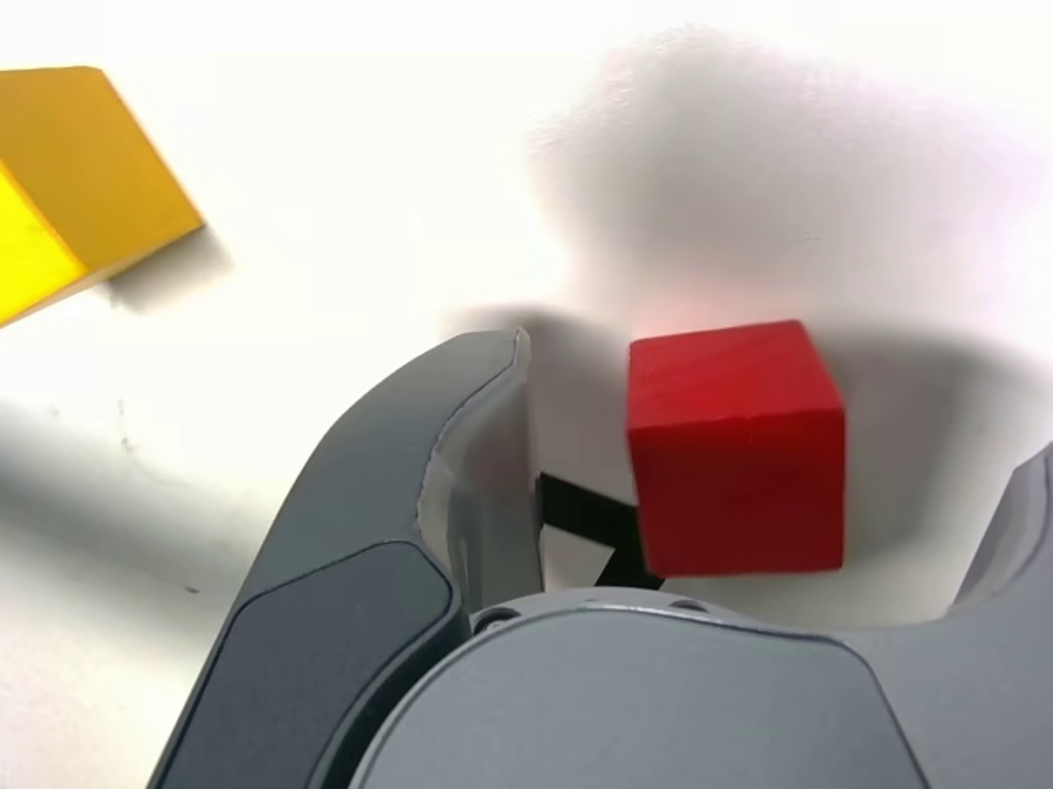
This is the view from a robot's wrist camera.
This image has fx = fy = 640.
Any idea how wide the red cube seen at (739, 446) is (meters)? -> 0.037
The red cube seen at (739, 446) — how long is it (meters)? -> 0.053
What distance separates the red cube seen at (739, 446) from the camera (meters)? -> 0.114
